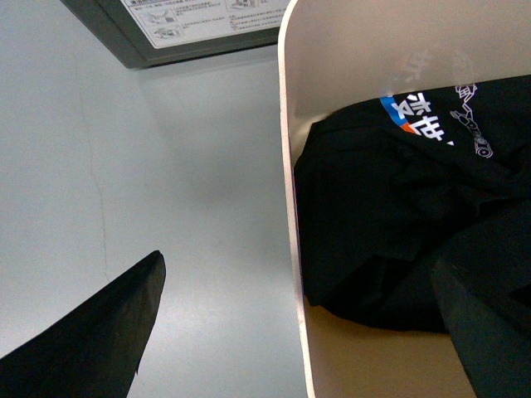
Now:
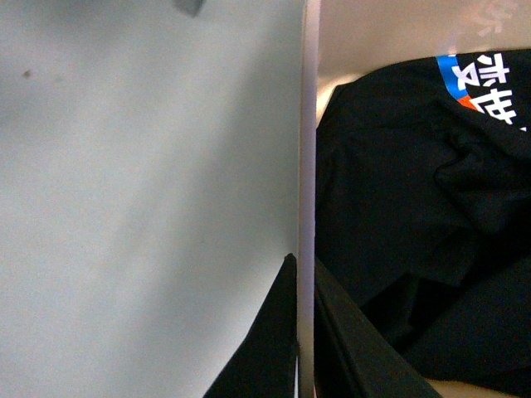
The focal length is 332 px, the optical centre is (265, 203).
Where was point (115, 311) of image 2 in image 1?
hidden
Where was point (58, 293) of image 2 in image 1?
[68, 294]
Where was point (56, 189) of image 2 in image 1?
[55, 197]
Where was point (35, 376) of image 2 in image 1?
hidden
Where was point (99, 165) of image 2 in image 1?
[94, 170]
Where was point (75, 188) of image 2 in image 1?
[74, 194]
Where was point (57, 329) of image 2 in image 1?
hidden
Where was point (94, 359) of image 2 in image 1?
hidden
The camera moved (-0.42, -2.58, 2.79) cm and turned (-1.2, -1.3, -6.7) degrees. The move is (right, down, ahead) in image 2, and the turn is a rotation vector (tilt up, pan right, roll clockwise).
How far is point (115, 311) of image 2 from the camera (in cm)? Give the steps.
Match in image 1: hidden, so can't triangulate
Depth by eye ~ 32.5 cm
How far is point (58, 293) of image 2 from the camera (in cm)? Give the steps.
Match in image 1: (68, 294)
Lens distortion: small
Corrected for the turn = (68, 294) rotated by (1.2, 1.3, 6.7) degrees = (70, 263)
Disparity in y = 263 - 293 = -30 px
Pixels from centre = 263 - 203 = 60 px
Depth = (focal length * move down - pixels from centre * move ahead) / disparity = (332 * (-2.58) - 60 * 2.79) / (-30) = (-856.56 - 167.4) / (-30) = -1023.96 / (-30) = 34.1 cm
